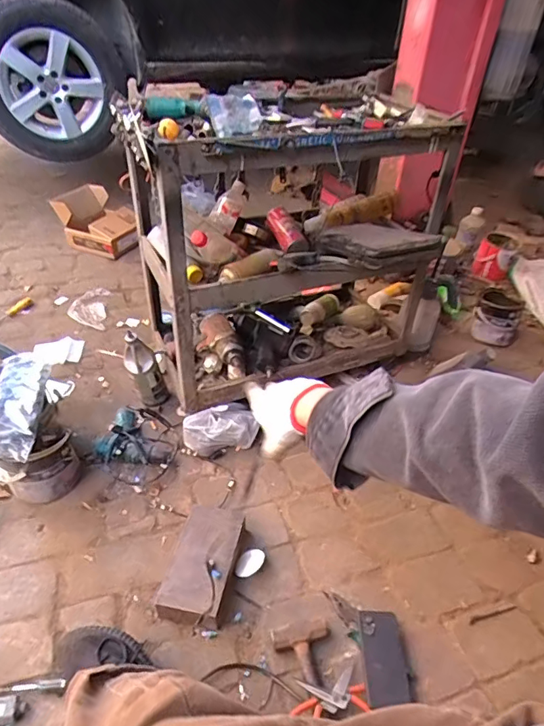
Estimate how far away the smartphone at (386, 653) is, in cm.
86.5
